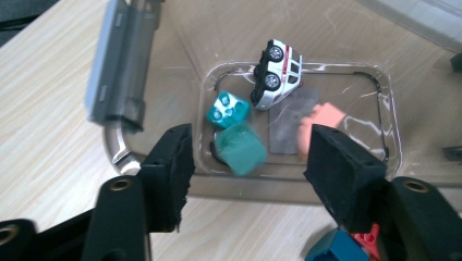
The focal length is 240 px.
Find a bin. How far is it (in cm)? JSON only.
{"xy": [163, 33], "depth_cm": 16.4}
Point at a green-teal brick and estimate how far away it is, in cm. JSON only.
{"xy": [239, 149], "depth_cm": 21.4}
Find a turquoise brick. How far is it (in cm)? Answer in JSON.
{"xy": [229, 109], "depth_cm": 23.0}
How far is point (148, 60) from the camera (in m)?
0.145
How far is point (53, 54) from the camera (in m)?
0.293
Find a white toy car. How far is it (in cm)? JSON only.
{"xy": [277, 74], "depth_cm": 20.8}
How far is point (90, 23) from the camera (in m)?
0.302
